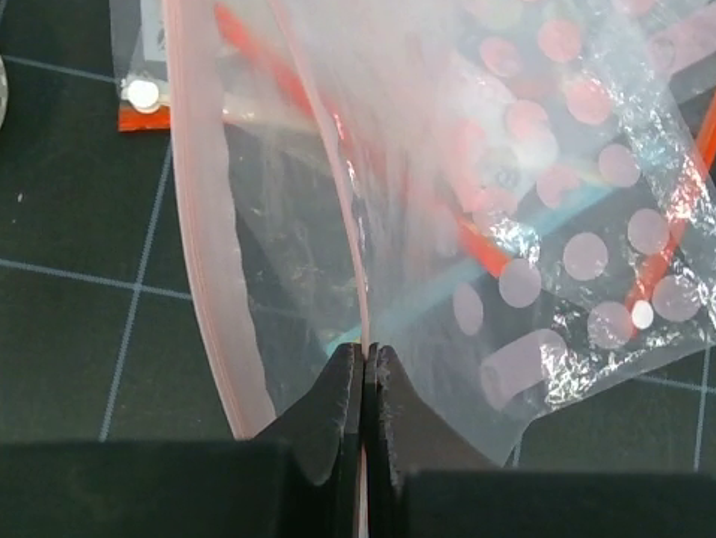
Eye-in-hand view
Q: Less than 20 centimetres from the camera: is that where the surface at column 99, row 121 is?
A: No
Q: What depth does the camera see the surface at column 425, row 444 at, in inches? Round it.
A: 3
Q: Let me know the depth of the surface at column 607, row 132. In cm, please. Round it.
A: 33
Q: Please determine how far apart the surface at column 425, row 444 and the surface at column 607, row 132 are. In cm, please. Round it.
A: 30
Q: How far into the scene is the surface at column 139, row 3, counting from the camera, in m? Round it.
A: 0.33
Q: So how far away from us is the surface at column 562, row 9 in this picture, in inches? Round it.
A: 13
